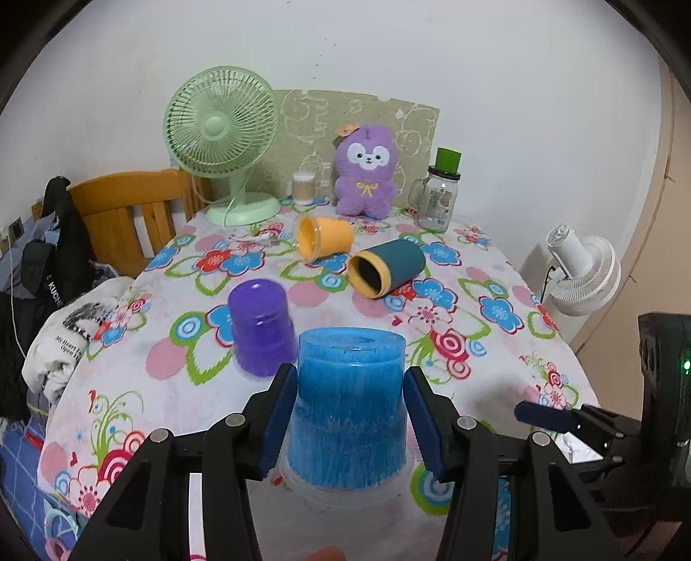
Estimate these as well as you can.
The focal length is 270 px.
Q: After a 90-degree counterclockwise rotation of the image, is the green fan positioned below or above the purple plush toy?
A: Below
Q: At a constant speed, which of the green fan or the purple cup at x=259, y=326 would the camera reach sooner if heading straight for it?
A: The purple cup
Q: Suppose a light puff of air blows the green fan slightly toward the camera's right. Do the green fan and the blue cup at x=351, y=406 end up further apart or closer together?
A: Closer together
Q: After mirroring the image top-to-bottom, which would appear higher, the blue cup at x=351, y=406 or the green fan?
A: The blue cup
Q: After rotating this photo by 180 degrees, is the purple cup at x=259, y=326 to the left or right of the teal cup at x=387, y=268?
A: Right
